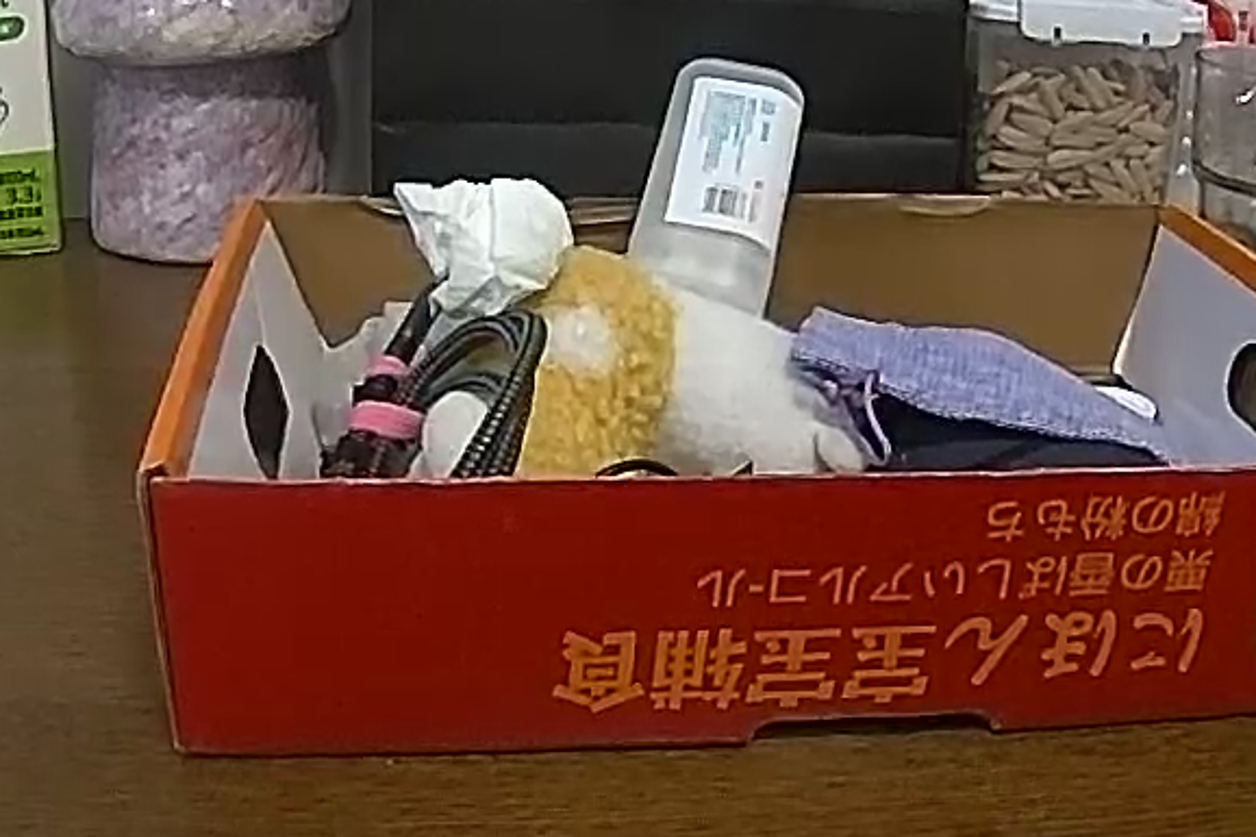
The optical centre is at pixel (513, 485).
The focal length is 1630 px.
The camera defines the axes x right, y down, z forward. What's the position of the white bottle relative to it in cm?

(6.6, -7.8, 47.0)

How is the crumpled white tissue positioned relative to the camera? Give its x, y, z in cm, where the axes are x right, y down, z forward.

(0.0, -5.8, 41.8)

